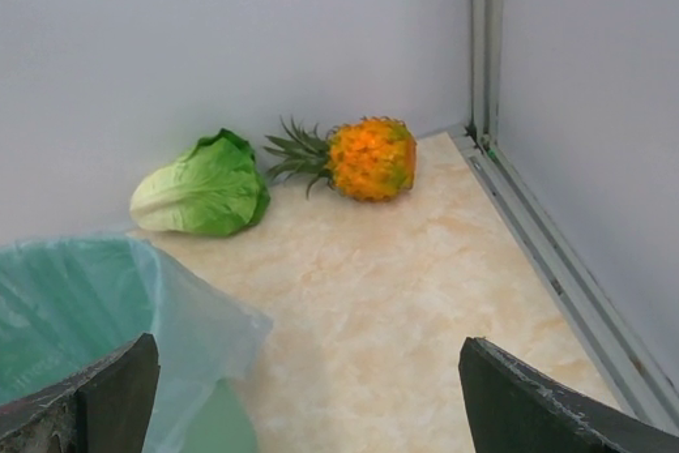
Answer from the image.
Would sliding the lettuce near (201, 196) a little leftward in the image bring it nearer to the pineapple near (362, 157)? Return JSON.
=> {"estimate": "no"}
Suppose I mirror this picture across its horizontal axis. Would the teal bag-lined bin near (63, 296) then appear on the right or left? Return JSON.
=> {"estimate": "left"}
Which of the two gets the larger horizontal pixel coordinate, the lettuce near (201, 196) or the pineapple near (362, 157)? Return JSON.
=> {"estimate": "the pineapple"}
